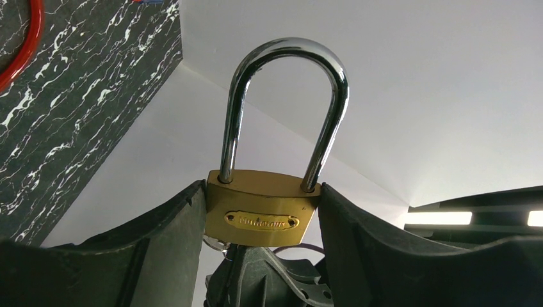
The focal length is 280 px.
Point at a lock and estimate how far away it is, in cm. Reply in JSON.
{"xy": [260, 203], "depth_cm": 13.2}
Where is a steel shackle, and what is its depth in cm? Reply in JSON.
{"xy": [304, 48], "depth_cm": 9.8}
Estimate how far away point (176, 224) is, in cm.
9.7
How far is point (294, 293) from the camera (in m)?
0.21
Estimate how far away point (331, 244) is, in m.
0.12
